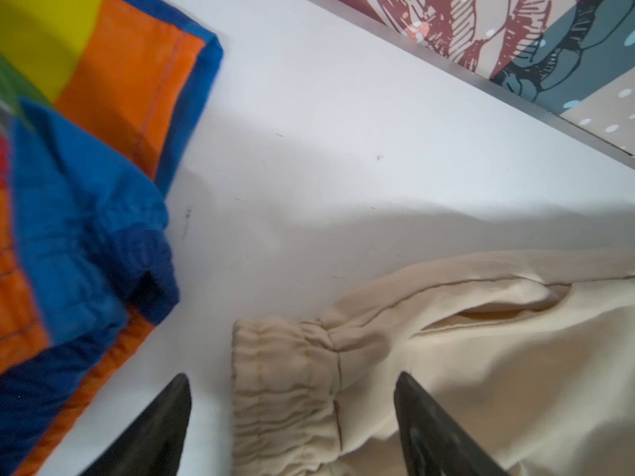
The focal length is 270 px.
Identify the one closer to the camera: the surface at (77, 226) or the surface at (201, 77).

the surface at (77, 226)

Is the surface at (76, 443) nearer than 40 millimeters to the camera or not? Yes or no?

no

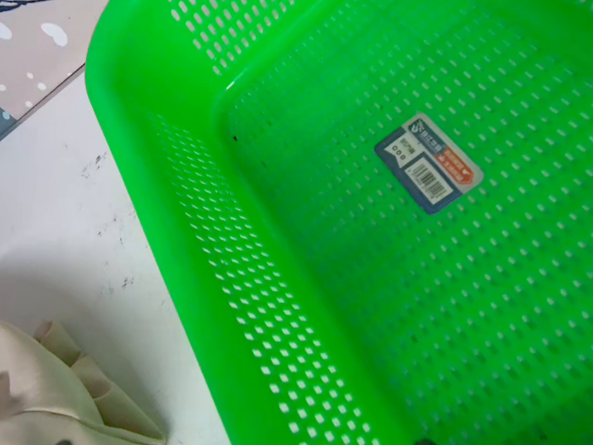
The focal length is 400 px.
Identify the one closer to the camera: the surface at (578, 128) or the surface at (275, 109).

the surface at (578, 128)

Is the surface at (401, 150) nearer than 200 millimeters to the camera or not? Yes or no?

no

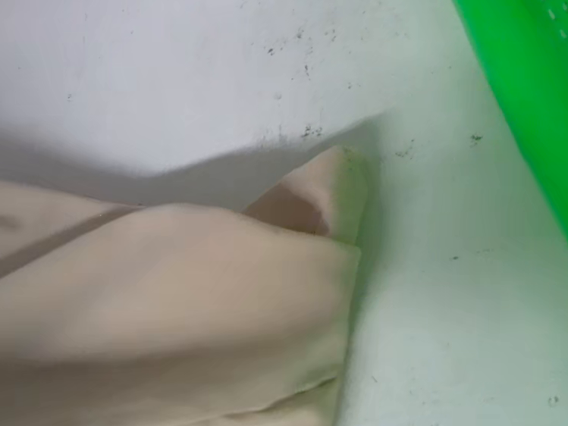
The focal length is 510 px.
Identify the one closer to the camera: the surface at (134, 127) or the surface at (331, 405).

the surface at (331, 405)

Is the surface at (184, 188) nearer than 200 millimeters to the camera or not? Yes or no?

no

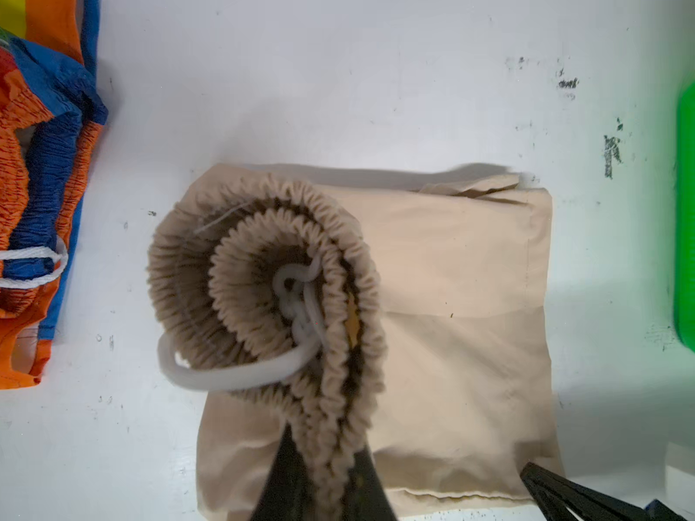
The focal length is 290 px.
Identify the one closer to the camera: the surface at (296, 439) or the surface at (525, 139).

the surface at (296, 439)

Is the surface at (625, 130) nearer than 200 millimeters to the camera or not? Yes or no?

no

